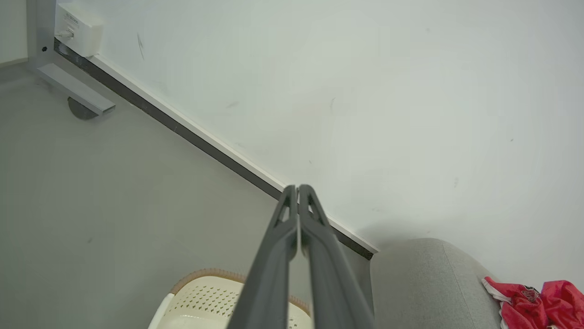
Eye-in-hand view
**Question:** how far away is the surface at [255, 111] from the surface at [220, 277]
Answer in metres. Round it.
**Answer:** Around 0.39 m, point to point.

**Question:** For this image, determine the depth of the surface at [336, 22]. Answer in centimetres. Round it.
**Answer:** Its depth is about 44 cm.

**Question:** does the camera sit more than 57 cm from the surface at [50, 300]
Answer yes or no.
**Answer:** No.

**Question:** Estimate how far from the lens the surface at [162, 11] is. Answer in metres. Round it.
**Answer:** Looks like 0.47 m.

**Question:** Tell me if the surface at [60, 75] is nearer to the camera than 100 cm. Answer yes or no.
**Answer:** Yes.

